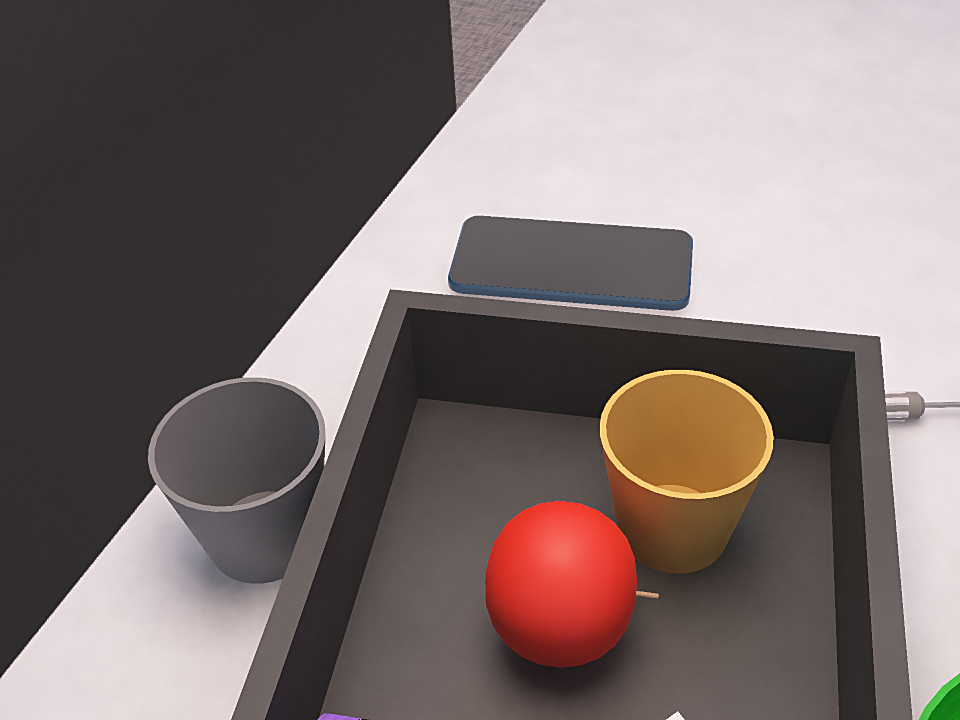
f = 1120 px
From the viewpoint of this shot, is the cup near (239, 466) under 46cm away? Answer yes or no. Answer: No
From the viewpoint of this shot, is the phone near (573, 262) under 120cm away? Answer yes or no. Answer: Yes
From the viewpoint of this shot, is the surface at (532, 406) under 80cm away? Answer yes or no. Answer: Yes
From the viewpoint of this shot, is the surface at (209, 540) under 70cm away? Answer yes or no. Answer: Yes
From the viewpoint of this shot, is the surface at (623, 378) under 100cm away? Answer yes or no. Answer: Yes
From the viewpoint of this shot, is the surface at (47, 16) under 34cm away? Answer yes or no. Answer: No
Can you tell if the surface at (549, 355) is more than 100cm away from the camera? Answer yes or no. Answer: No
What's the distance from my viewpoint to the surface at (709, 504)? Answer in centimeters. No need to be exact. Answer: Relative to the camera, the surface at (709, 504) sits at a depth of 51cm.
